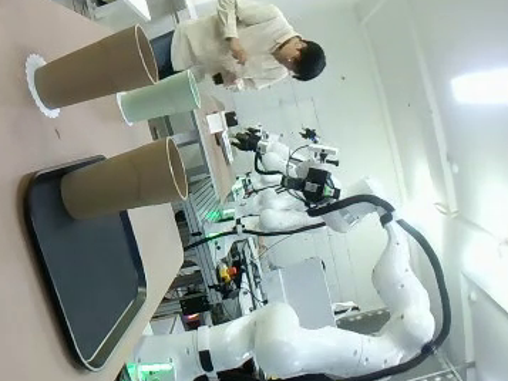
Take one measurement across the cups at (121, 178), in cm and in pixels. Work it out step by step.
True size ≈ 6.8 cm
Edge pixels: (115, 157), (130, 207)
Size in the image = √((130 - 115)² + (207 - 157)²) = 52 px
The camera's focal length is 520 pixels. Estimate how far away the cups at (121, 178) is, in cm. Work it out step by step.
Depth = focal length × true size / size in the image = 520 × 6.8 / 52 = 68.0 cm
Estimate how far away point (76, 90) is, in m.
0.662
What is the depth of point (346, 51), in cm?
530.1
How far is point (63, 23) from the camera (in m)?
0.820
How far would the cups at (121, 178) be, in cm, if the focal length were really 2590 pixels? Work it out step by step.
Depth = focal length × true size / size in the image = 2590 × 6.8 / 52 = 338.7 cm
